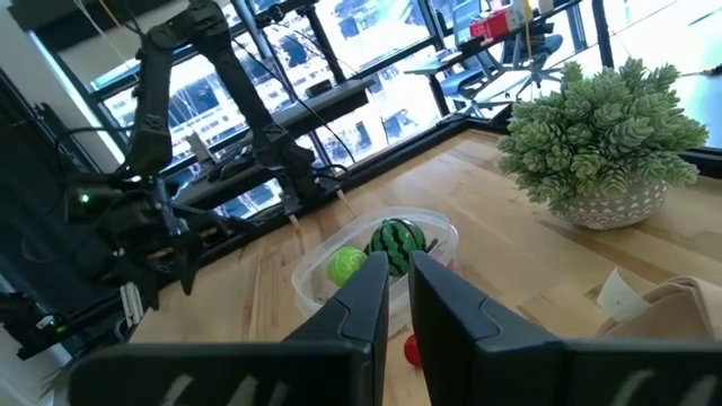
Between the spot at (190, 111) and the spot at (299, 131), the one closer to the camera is the spot at (299, 131).
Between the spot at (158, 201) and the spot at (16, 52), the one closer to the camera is the spot at (158, 201).
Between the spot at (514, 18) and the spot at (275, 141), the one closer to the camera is the spot at (275, 141).
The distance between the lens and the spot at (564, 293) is 0.30 m.
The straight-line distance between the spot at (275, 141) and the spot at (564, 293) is 0.55 m.
